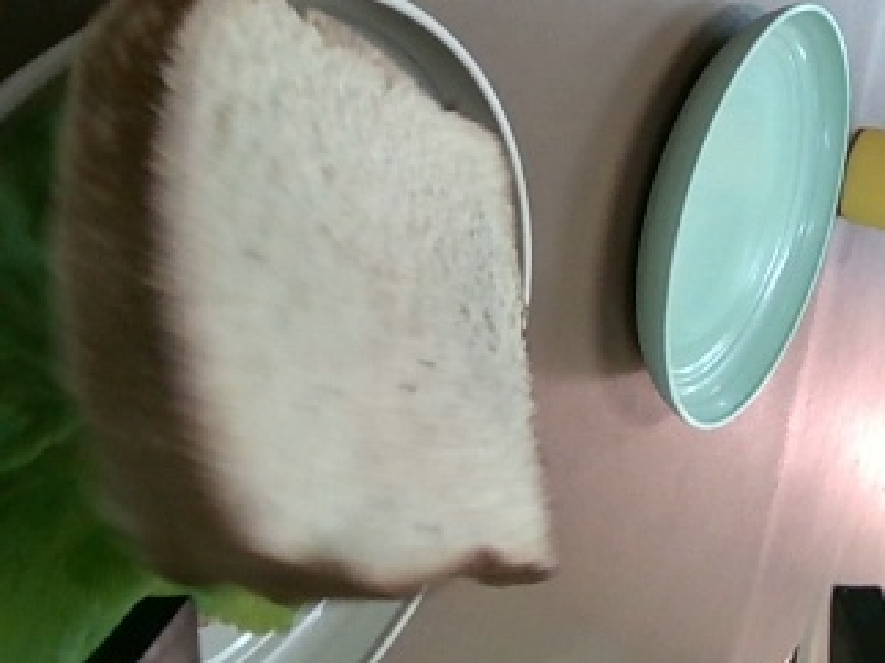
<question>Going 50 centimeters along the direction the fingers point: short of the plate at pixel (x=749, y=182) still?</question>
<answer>No.</answer>
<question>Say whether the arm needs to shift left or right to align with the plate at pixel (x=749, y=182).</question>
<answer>For the plate at pixel (x=749, y=182), it's right.</answer>
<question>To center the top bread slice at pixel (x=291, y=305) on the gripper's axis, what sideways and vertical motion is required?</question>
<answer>That's 3.5 centimeters left and 4.8 centimeters up.</answer>
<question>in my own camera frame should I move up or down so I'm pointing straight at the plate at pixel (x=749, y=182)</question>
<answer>That's a move up.</answer>
